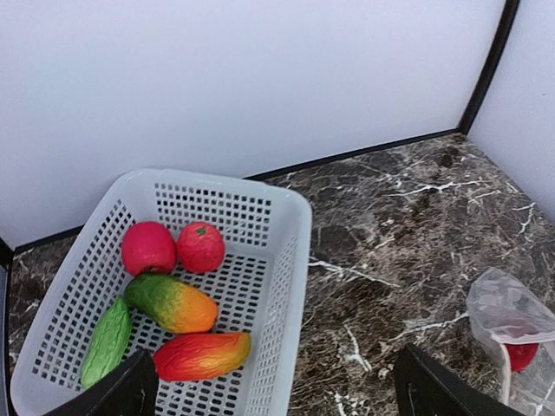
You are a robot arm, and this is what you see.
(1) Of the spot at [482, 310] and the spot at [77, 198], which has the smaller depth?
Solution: the spot at [482, 310]
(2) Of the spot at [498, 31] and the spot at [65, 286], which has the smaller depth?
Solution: the spot at [65, 286]
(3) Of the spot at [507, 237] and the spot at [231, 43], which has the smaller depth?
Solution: the spot at [231, 43]
